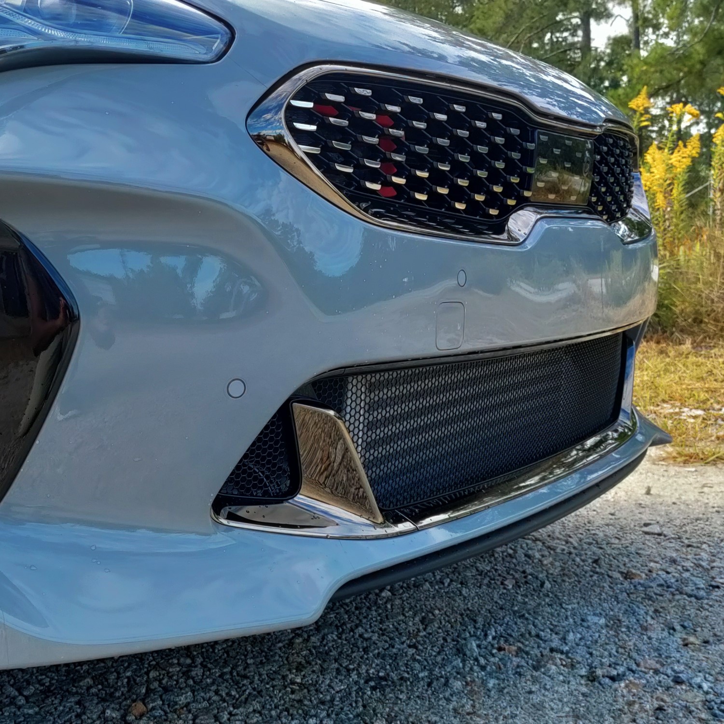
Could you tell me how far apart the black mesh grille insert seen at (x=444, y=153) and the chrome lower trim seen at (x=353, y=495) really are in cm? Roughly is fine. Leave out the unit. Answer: 57
